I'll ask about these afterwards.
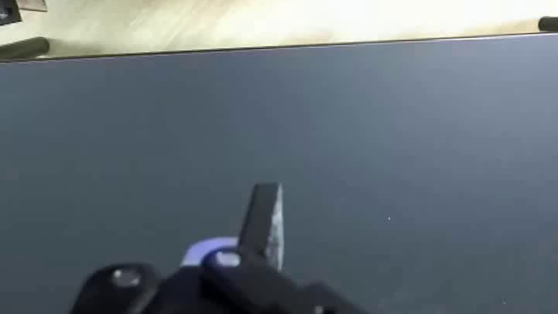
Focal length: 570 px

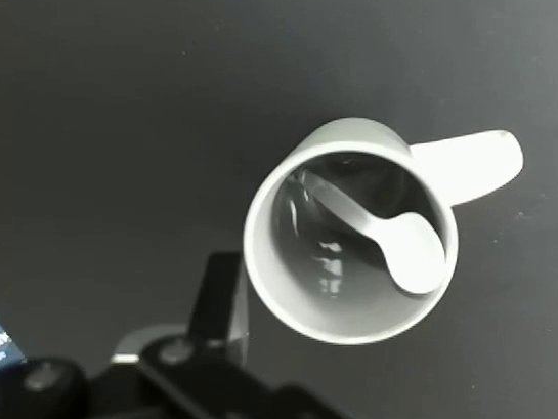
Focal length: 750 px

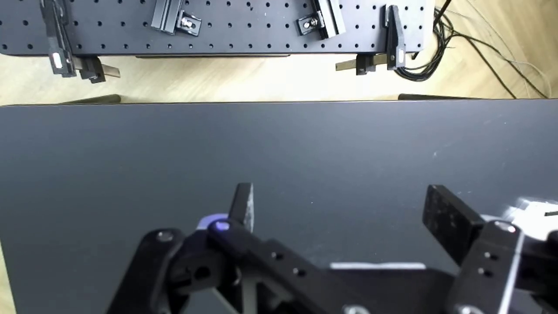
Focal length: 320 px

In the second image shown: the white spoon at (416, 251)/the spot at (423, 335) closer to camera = white spoon at (416, 251)
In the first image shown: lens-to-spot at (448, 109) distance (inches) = 26.1
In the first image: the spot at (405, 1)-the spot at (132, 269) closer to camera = spot at (132, 269)
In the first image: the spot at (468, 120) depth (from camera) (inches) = 26.4
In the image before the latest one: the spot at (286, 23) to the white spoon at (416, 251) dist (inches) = 6.3
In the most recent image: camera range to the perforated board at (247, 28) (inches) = 19.3
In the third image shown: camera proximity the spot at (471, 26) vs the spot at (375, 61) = spot at (375, 61)
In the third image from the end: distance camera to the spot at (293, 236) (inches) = 26.6
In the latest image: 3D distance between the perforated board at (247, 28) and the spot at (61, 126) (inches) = 14.1
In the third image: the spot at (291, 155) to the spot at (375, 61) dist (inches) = 9.4
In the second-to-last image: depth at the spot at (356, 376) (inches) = 17.7
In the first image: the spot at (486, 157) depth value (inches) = 27.0
